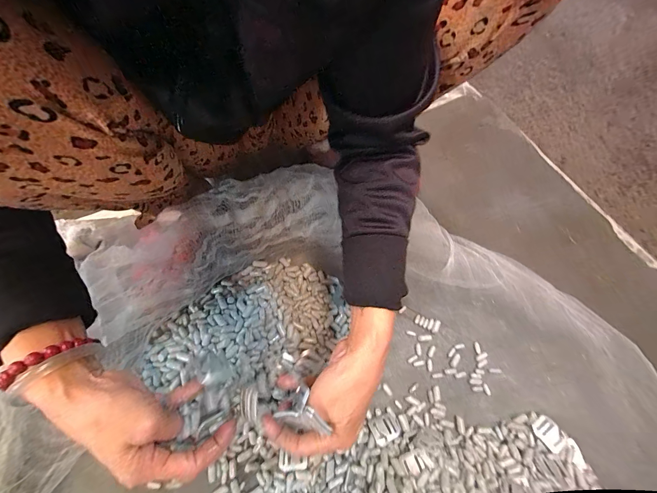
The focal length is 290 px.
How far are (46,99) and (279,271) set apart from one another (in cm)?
34.3

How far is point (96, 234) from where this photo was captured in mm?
480

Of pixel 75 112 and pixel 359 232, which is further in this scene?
pixel 359 232

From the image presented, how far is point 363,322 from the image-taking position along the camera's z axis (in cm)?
26.3

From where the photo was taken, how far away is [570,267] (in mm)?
505

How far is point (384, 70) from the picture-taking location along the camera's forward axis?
221 millimetres

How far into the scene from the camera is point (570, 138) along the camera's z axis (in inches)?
32.31

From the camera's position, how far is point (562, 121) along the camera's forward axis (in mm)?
843

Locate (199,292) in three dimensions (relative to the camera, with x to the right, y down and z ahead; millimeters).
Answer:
(-188, 67, 427)

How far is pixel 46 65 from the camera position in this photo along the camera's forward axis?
0.462ft

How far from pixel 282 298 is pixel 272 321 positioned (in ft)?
0.130

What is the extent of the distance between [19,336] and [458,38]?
420mm

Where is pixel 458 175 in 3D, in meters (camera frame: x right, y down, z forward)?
(0.265, -0.146, 0.599)

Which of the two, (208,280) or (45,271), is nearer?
(45,271)

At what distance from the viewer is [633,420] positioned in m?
0.391

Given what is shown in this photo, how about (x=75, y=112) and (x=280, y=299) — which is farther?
(x=280, y=299)

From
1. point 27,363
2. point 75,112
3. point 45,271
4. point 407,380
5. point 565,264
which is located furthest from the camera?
point 565,264

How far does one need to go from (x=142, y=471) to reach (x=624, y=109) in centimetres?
136.1

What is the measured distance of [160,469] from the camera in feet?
0.749

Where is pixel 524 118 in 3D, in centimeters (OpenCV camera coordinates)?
(56.8, -37.2, 85.1)

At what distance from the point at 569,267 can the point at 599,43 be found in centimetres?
105.9

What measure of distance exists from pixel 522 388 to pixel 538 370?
1.27 inches

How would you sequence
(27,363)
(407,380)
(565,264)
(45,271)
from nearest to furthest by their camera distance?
(27,363), (45,271), (407,380), (565,264)
